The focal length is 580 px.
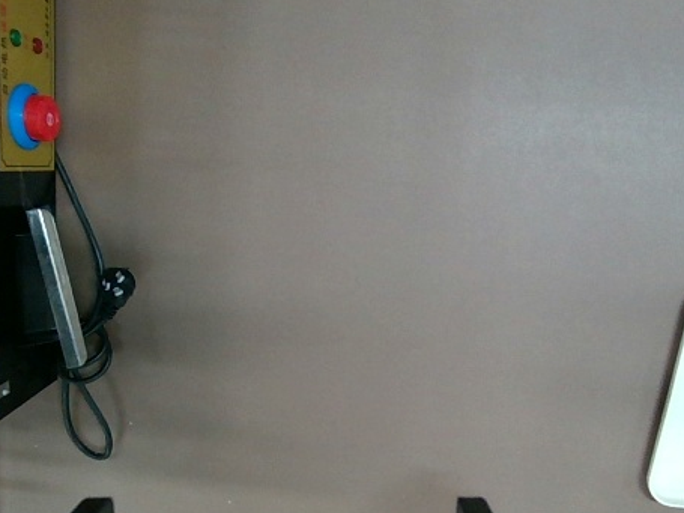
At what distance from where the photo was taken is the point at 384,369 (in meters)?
0.618

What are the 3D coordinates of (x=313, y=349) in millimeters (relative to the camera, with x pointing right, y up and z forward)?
(-30, -100, 618)

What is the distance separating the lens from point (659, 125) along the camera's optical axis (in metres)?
0.569

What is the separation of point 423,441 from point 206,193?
13.83 inches

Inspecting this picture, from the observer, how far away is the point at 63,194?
59.5cm

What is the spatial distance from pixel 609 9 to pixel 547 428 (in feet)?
1.385

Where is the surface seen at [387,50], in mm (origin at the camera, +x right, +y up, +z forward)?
(43, 195, 569)

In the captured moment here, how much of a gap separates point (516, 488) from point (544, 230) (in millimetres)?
287

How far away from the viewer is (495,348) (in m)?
0.609

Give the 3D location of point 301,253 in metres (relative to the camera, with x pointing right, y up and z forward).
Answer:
(-0.041, 0.002, 0.601)

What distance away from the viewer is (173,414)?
63.6 centimetres

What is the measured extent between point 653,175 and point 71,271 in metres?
0.597

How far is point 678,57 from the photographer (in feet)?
1.839

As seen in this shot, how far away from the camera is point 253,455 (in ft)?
2.099

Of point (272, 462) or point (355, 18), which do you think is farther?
point (272, 462)

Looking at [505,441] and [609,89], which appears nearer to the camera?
[609,89]

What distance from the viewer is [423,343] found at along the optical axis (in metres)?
0.611

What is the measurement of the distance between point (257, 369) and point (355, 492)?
0.593 feet

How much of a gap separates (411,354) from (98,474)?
0.383 metres

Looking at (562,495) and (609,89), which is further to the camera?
(562,495)

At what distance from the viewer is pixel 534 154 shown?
57.7cm
